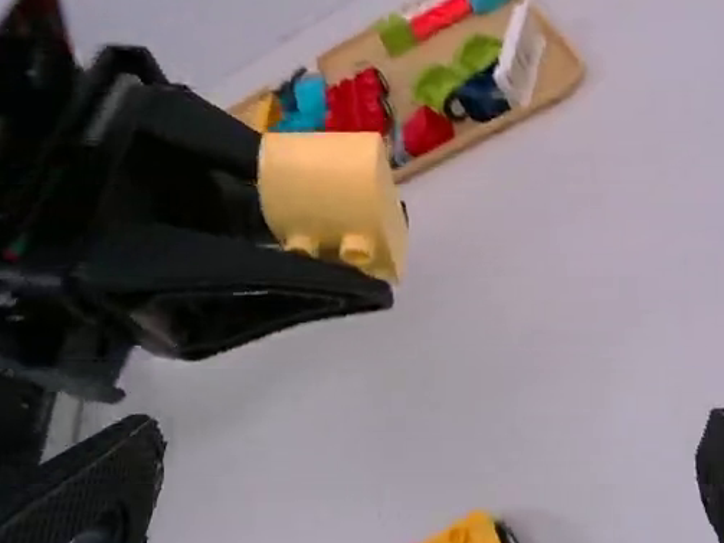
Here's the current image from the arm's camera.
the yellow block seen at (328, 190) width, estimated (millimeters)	37
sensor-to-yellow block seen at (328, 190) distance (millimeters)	145
